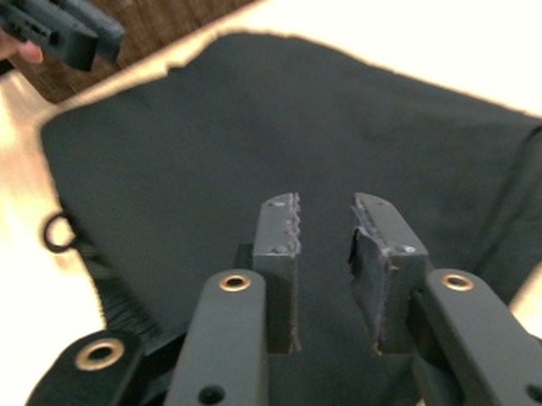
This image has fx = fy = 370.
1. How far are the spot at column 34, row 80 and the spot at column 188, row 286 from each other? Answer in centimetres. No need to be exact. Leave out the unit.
31
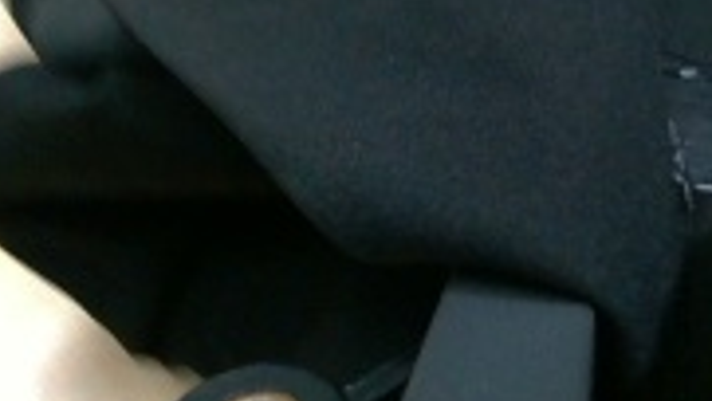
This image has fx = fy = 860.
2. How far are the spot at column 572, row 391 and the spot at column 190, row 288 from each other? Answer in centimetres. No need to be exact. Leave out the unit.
12
